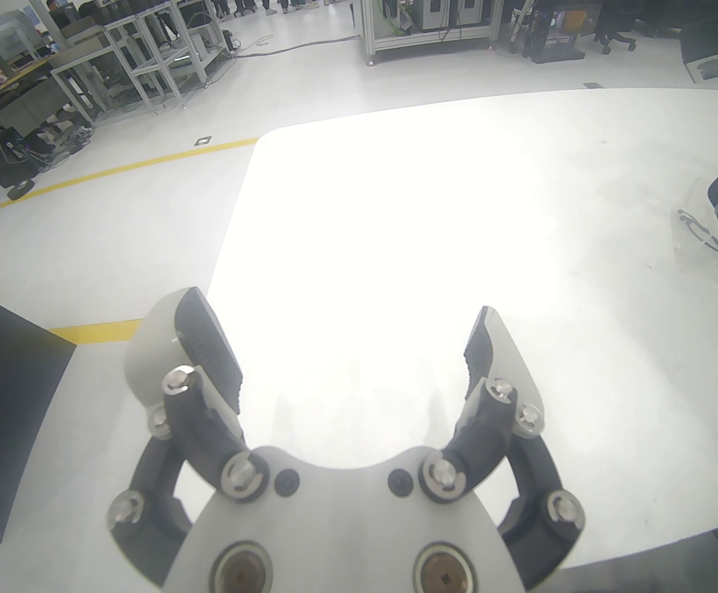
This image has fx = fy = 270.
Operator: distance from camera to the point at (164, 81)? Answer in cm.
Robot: 268
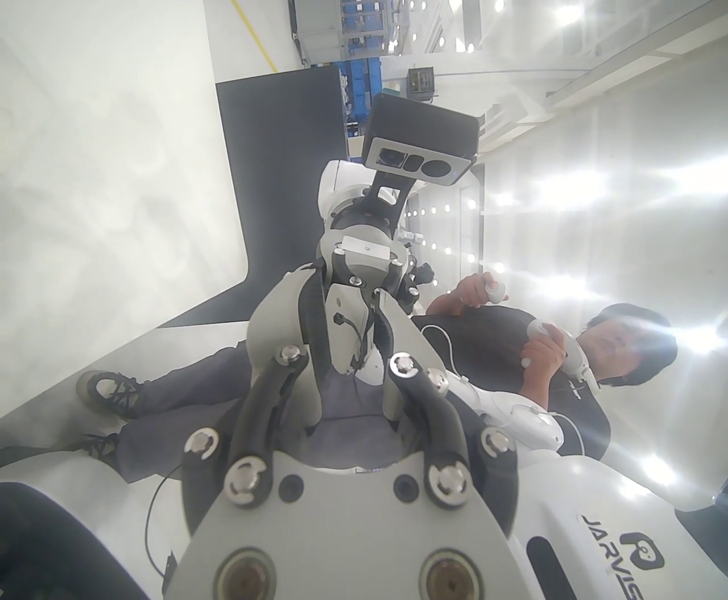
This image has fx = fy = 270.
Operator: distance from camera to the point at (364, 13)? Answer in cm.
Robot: 420
